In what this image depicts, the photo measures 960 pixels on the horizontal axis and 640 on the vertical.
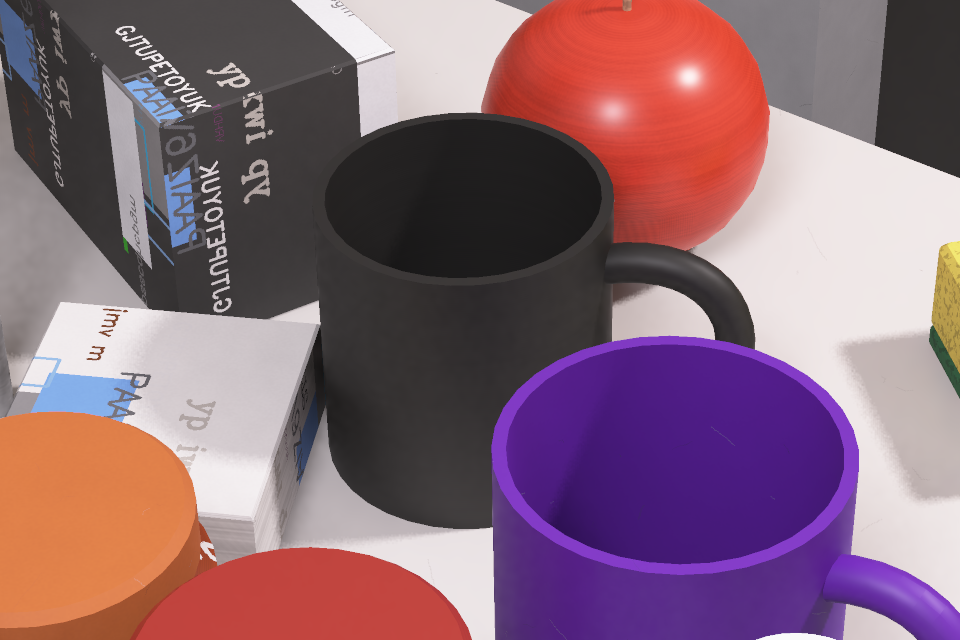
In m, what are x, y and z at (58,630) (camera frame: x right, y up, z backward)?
(-0.078, -0.057, -0.480)

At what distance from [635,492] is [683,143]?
140 millimetres

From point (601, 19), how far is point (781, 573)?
0.237m

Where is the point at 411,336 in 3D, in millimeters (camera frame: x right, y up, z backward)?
(-16, -4, -618)

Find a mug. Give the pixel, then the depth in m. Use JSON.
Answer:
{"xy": [467, 337], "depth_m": 0.616}

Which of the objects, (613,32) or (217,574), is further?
(613,32)

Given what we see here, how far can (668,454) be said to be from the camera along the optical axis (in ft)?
1.897

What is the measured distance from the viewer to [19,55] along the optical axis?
0.753 metres

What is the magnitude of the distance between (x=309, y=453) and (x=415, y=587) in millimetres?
205

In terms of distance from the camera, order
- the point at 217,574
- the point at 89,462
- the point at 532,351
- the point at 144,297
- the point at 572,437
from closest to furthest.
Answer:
the point at 217,574
the point at 89,462
the point at 572,437
the point at 532,351
the point at 144,297

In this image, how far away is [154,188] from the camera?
687 millimetres

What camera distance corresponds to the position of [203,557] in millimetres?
515

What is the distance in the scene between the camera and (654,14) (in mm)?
706

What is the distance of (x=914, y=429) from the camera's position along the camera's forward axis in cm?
68.1

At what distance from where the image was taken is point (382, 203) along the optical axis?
0.669 m

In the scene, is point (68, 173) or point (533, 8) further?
point (533, 8)

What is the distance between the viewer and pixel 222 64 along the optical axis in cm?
69.0
